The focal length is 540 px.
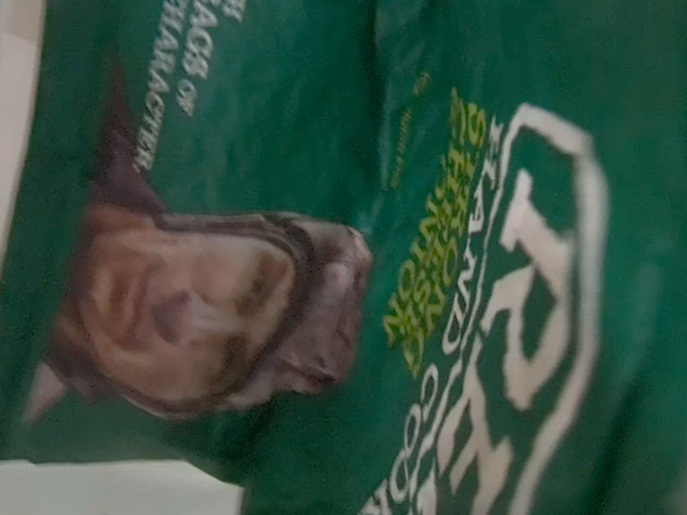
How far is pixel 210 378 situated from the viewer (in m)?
0.177

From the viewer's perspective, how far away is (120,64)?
5.73 inches

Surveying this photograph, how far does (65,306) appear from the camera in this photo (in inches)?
6.92

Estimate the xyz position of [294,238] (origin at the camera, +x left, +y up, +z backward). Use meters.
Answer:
(0.012, 0.005, -0.161)

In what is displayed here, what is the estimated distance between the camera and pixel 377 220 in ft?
0.480

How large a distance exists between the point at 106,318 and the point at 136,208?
3.3 centimetres

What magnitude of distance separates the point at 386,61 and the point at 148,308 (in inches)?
3.67

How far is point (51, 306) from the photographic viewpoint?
0.177m

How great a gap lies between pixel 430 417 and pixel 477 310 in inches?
0.93

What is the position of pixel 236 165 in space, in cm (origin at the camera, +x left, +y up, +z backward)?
(2.5, 2.2, -15.2)

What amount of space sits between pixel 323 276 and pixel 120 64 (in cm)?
6.9

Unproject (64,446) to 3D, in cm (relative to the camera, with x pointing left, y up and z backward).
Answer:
(8.3, -5.5, -20.0)

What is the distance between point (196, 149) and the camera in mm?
151

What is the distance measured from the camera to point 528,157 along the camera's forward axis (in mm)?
80

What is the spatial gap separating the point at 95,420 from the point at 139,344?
1.40 inches

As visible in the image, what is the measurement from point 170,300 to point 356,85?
7.8cm

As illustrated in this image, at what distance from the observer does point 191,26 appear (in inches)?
5.40

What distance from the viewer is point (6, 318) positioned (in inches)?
7.09
